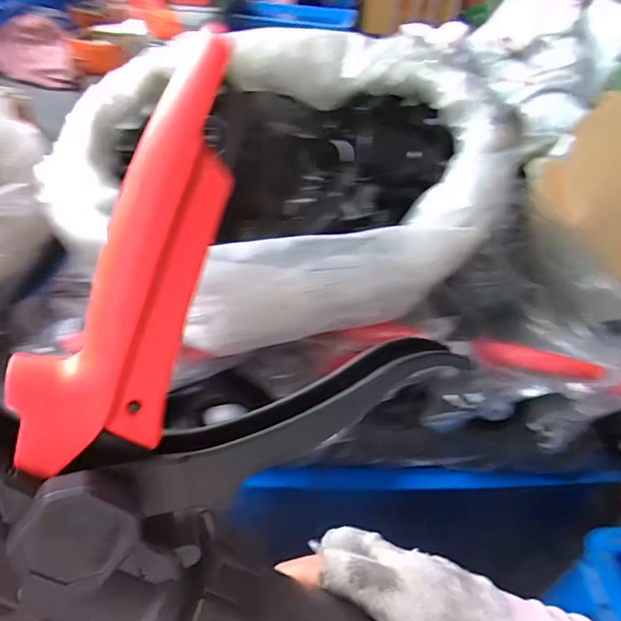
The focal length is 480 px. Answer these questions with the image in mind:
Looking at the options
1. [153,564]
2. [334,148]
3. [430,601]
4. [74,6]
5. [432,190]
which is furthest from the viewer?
[74,6]

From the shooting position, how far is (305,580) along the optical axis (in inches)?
9.09

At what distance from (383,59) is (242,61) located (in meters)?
0.158

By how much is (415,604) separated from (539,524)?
30.62 inches

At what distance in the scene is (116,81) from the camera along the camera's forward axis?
0.480m

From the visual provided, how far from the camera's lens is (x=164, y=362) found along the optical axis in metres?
0.155

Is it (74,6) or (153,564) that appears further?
(74,6)

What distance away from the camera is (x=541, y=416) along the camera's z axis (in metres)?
0.521

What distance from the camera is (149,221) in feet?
0.440

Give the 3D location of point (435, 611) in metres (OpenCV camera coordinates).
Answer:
(0.057, 0.138, 0.219)

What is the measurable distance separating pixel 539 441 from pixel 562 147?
1062 millimetres

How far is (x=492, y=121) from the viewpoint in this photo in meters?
0.499

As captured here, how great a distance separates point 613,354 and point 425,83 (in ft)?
1.256

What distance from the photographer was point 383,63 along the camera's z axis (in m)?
0.539

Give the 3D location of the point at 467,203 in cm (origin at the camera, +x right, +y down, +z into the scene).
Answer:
(15.1, -10.3, 46.0)

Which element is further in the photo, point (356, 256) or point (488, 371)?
point (488, 371)

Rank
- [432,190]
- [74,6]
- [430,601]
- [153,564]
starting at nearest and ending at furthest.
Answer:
[153,564]
[430,601]
[432,190]
[74,6]

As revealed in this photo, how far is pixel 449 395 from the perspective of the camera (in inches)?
18.04

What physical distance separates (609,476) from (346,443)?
0.310 meters

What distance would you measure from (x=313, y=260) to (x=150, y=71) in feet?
0.910

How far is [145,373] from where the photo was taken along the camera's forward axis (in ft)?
0.502

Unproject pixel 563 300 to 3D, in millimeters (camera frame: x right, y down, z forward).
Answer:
(309, -13, 582)

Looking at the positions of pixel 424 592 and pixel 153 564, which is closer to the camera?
pixel 153 564
